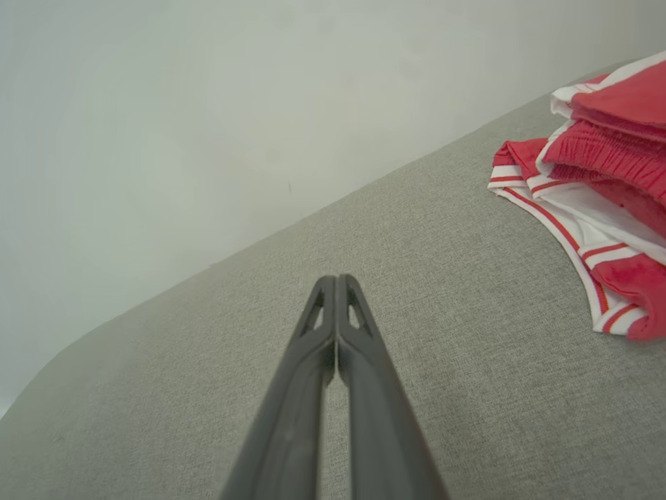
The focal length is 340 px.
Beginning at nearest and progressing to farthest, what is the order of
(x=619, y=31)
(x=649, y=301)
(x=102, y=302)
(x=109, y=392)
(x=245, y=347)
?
1. (x=649, y=301)
2. (x=245, y=347)
3. (x=109, y=392)
4. (x=619, y=31)
5. (x=102, y=302)

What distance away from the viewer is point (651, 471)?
0.111m

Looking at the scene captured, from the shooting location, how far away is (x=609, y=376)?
13.9cm

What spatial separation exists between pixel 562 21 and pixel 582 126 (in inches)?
18.91

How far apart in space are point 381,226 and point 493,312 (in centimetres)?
15.4

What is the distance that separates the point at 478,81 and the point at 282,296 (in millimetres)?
482

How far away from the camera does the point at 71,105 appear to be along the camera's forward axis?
573mm

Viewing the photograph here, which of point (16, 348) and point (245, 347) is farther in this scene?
point (16, 348)

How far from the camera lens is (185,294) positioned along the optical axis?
451 mm

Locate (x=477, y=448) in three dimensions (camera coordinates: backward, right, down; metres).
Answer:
(-0.146, 0.067, 0.092)

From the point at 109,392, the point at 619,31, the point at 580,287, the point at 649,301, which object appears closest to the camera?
the point at 649,301

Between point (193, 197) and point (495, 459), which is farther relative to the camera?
point (193, 197)

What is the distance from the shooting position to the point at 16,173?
24.71 inches

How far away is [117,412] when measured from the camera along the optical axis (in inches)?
12.11

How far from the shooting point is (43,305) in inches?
30.61

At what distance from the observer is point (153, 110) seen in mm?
576

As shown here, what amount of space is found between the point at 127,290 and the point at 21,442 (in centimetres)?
42.9

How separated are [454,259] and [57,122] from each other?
686mm

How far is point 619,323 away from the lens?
0.146 m

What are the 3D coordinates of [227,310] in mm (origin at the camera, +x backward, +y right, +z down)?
(-353, -110, 63)

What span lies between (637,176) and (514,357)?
0.339 feet

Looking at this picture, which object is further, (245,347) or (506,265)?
(245,347)

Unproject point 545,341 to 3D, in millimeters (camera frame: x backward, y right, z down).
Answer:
(-164, 109, 47)
